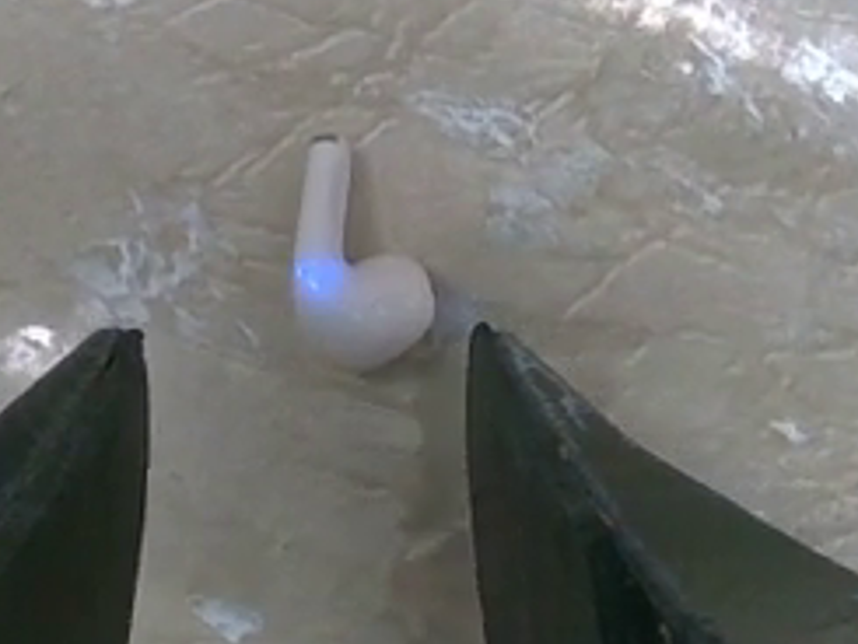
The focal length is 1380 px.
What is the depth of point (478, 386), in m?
0.145
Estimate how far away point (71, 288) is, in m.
0.200
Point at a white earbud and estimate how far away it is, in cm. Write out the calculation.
Location: (362, 313)
Opposite edges: (301, 203), (396, 354)
Size in pixels = √((396 − 301)² + (354 − 203)²) = 178 px
Actual size ≈ 2.5 cm
Distance = focal length × actual size / size in pixels = 1380 × 2.5 / 178 = 19.4 cm
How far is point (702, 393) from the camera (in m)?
0.186
